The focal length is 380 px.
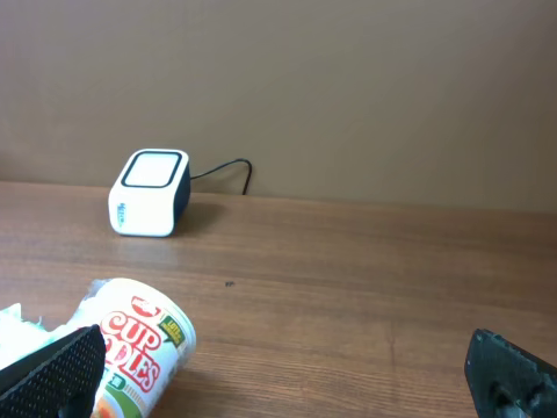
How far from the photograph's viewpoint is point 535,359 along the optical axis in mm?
74

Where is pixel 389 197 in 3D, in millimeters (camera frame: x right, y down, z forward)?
(183, -18, 619)

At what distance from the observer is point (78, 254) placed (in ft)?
1.554

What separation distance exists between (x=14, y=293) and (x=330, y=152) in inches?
17.72

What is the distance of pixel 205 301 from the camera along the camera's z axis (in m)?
0.397

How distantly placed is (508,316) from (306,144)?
359mm

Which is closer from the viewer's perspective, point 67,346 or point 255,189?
point 67,346

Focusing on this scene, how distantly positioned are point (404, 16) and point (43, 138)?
0.612 metres

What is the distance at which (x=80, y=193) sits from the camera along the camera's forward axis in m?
0.643

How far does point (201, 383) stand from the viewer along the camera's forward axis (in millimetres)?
304

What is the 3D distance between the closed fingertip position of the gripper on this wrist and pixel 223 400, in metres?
0.231

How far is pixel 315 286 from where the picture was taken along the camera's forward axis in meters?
0.420

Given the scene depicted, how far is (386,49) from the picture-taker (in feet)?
1.707

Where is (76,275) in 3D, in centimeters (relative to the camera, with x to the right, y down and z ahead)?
(-23.3, 7.7, 43.6)

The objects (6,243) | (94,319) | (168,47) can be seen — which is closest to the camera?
(94,319)

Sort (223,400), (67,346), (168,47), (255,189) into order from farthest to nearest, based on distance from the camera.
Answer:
(255,189) > (168,47) > (223,400) > (67,346)

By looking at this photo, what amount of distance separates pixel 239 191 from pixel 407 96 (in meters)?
0.306

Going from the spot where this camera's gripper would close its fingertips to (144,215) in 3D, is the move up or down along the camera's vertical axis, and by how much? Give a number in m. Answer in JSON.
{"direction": "up", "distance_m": 0.026}

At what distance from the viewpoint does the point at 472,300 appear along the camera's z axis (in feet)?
1.317

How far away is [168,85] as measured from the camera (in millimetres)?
583

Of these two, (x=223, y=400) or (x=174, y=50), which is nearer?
(x=223, y=400)

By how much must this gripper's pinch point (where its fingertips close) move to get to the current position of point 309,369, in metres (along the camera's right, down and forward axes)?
(0.025, 0.101, 0.222)

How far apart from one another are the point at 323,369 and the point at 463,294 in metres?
0.195

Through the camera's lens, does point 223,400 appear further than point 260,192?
No

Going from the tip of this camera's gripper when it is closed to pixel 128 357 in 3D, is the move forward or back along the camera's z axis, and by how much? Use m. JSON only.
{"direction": "forward", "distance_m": 0.141}

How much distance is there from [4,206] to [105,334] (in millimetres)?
492

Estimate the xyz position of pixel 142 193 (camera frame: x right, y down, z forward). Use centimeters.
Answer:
(-18.0, -2.1, 50.0)
